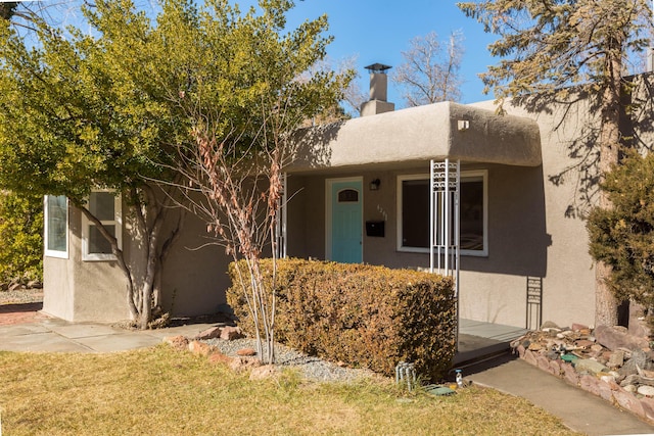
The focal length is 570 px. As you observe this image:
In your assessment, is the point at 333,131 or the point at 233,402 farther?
the point at 333,131

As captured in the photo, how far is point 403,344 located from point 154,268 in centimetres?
495

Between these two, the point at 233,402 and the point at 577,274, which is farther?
the point at 577,274

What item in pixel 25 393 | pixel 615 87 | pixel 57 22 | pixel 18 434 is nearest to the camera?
pixel 18 434

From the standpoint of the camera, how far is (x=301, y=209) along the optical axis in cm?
1230

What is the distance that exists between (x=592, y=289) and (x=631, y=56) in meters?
3.41

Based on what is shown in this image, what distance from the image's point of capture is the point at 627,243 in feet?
21.0

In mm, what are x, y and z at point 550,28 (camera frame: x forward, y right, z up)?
(7980, 3127, 2662)

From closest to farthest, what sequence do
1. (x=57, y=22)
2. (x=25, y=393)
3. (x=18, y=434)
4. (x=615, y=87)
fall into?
(x=18, y=434), (x=25, y=393), (x=615, y=87), (x=57, y=22)

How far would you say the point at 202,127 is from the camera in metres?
6.70

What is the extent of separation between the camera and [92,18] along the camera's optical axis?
8.25 meters

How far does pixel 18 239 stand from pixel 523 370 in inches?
427

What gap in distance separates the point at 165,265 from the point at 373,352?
5.01 metres

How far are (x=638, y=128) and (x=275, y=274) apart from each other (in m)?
5.23

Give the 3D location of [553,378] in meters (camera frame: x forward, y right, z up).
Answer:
(6.53, 2.59, -1.84)

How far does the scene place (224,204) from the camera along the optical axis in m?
6.46

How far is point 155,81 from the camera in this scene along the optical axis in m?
7.66

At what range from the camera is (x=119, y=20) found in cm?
788

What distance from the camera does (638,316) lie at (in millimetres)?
6957

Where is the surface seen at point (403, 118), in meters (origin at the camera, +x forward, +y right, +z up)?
(7.41, 0.99, 1.29)

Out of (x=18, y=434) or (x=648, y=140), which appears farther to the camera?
(x=648, y=140)

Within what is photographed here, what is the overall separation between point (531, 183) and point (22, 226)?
10744mm

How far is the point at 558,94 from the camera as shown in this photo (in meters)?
7.45
